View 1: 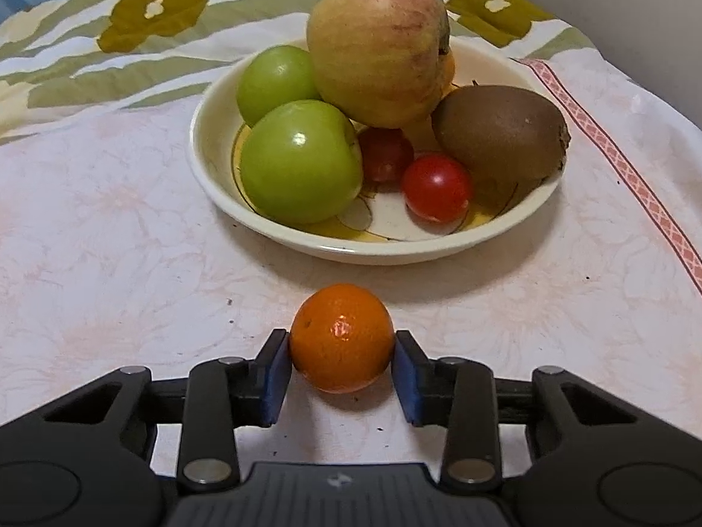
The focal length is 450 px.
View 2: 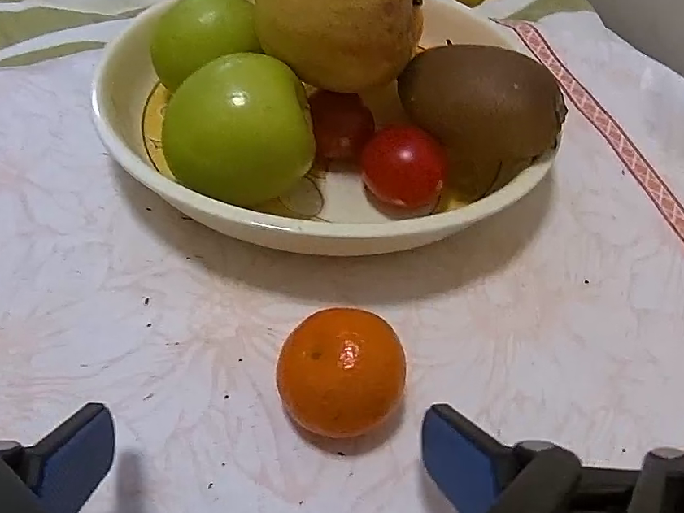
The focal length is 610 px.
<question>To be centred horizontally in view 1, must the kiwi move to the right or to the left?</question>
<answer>left</answer>
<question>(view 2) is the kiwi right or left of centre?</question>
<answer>right</answer>
